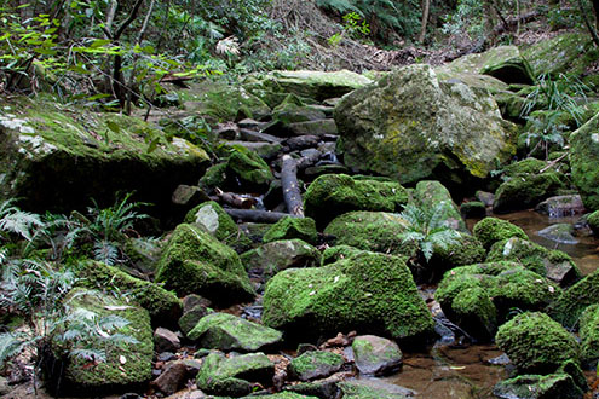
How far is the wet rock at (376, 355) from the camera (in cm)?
453.5
